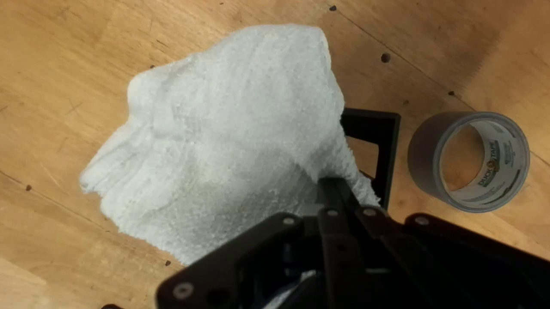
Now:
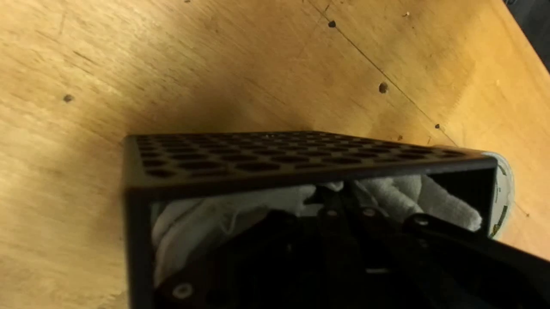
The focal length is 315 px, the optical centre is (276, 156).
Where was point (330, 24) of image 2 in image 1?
[331, 8]
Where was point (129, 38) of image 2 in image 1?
[186, 30]
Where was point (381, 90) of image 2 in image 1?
[384, 60]
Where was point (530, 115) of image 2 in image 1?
out of view
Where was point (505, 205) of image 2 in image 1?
[519, 168]
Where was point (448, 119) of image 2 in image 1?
[466, 87]
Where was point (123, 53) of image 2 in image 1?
[182, 39]
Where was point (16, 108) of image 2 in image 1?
[128, 73]
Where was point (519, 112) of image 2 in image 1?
out of view
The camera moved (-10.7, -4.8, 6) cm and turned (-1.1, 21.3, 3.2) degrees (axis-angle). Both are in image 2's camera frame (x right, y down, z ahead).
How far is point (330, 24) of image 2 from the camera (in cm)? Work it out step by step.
In image 1: (331, 8)
Lens distortion: small
Without the rotation = (331, 8) rotated by (1.1, -21.3, -3.2) degrees = (204, -1)
Disparity in x = 204 − 330 = -126 px
Pixels from centre = 204 − 276 = -72 px
Depth = (focal length × move right − pixels from centre × move ahead) / disparity = (315 × (-10.7) − (-72) × 6) / (-126) = (-3370.5 − (-432)) / (-126) = -2938.5 / (-126) = 23.3 cm
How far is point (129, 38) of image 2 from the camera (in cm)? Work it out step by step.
In image 1: (186, 30)
Lens distortion: small
Without the rotation = (186, 30) rotated by (1.1, -21.3, -3.2) degrees = (25, 5)
Disparity in x = 25 − 129 = -104 px
Pixels from centre = 25 − 276 = -251 px
Depth = (focal length × move right − pixels from centre × move ahead) / disparity = (315 × (-10.7) − (-251) × 6) / (-104) = (-3370.5 − (-1506)) / (-104) = -1864.5 / (-104) = 17.9 cm
